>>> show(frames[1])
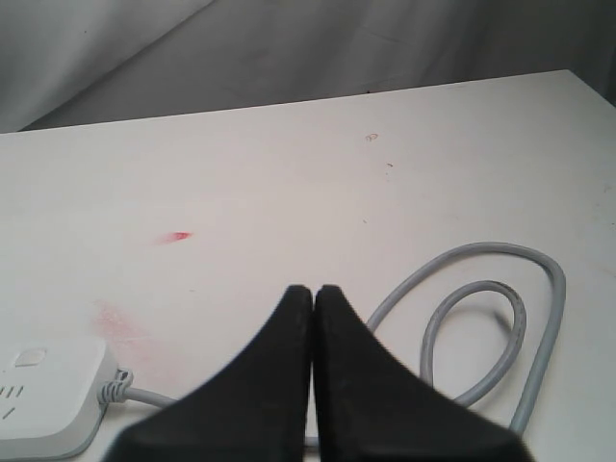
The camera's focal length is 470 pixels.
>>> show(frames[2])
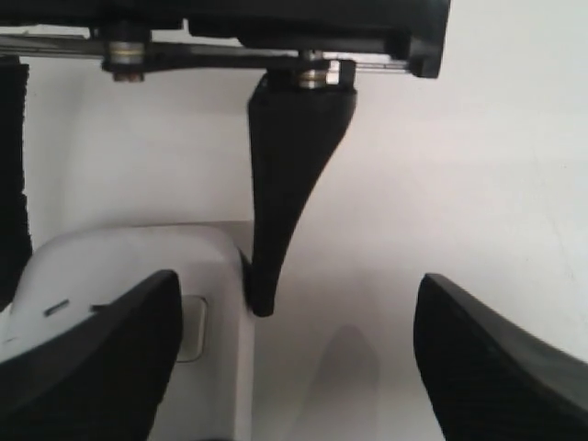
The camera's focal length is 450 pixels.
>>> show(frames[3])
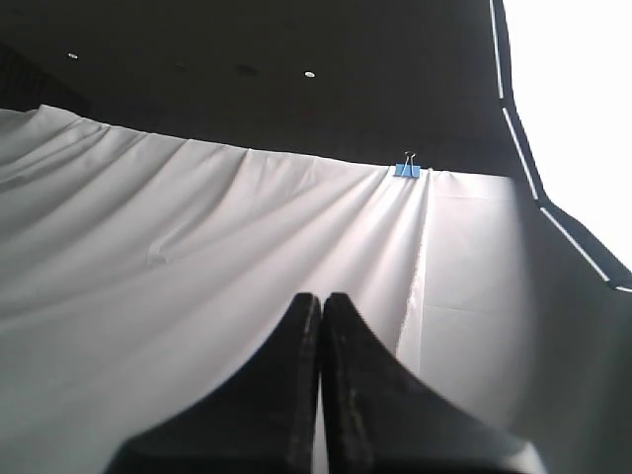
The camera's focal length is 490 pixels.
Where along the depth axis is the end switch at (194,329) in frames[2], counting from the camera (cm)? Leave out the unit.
12.8
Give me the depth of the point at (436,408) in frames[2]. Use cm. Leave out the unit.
10.7
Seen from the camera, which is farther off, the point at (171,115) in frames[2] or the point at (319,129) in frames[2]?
point at (171,115) in frames[2]
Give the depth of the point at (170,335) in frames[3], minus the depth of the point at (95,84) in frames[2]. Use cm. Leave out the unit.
66.6
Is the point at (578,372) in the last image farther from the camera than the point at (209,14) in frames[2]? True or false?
true
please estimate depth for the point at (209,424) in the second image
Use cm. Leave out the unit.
11.9
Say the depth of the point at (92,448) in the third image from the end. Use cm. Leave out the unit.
29.0
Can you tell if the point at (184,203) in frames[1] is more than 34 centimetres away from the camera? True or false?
true
